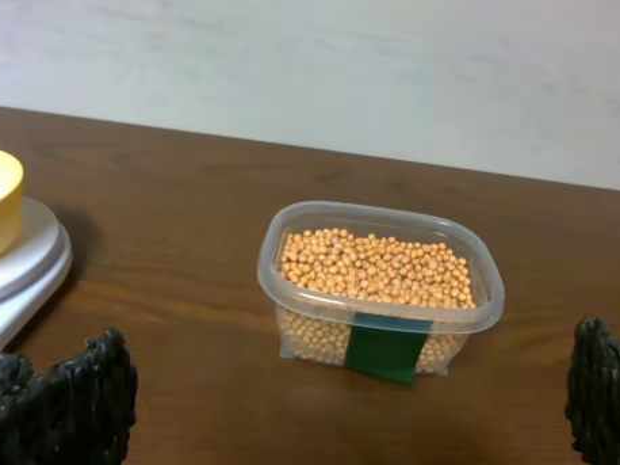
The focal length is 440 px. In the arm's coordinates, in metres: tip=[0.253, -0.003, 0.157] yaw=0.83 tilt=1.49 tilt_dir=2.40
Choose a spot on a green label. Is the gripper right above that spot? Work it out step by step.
Green label: pixel (387, 349)
Going straight down, the gripper lands: below the image
Gap right in the image ≈ 0.042 m
Gap up in the image ≈ 0.136 m
Image right, in the arm's axes = (cos(yaw), sin(yaw)) = (cos(0.83), sin(0.83)) = (0.675, 0.738)
Image up, in the arm's axes = (-sin(yaw), cos(yaw)) = (-0.738, 0.675)
Move = gap right × image right + gap up × image up = 0.042 × (0.675, 0.738) + 0.136 × (-0.738, 0.675) = (-0.072, 0.123) m
Goal = tip + move = (0.253, -0.003) + (-0.072, 0.123) = (0.181, 0.120) m
Length of the move = √((-0.072)² + 0.123²) = 0.143 m
Lined up (within 0.02 m)? 0.143 ≥ 0.02, so no
